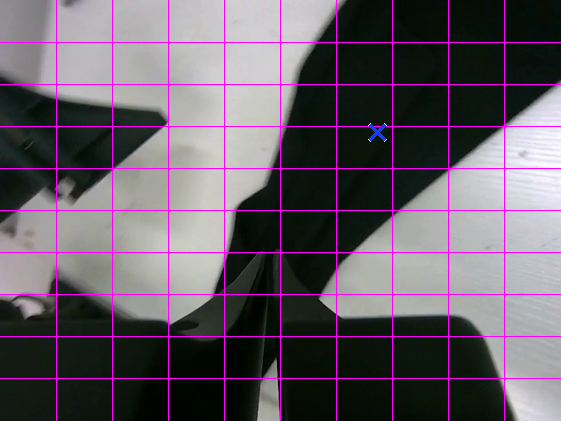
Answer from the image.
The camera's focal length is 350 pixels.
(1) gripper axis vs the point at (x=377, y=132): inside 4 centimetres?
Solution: No.
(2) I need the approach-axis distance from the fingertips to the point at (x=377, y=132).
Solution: Approximately 13 centimetres.
